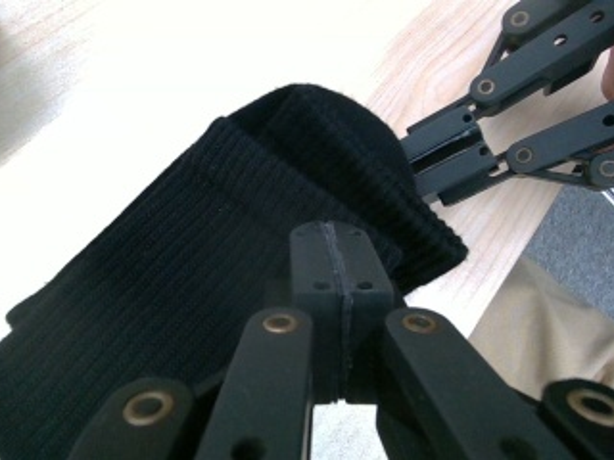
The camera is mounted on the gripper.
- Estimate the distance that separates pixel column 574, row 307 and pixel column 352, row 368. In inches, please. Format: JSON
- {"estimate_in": 11.8}
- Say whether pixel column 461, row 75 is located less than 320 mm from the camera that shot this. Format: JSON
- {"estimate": true}
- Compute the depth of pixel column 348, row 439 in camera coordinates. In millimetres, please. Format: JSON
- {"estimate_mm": 148}
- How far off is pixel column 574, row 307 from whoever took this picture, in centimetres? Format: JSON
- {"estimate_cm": 31.4}
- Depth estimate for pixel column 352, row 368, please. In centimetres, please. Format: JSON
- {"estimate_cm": 8.1}
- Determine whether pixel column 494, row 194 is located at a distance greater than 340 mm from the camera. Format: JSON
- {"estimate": false}
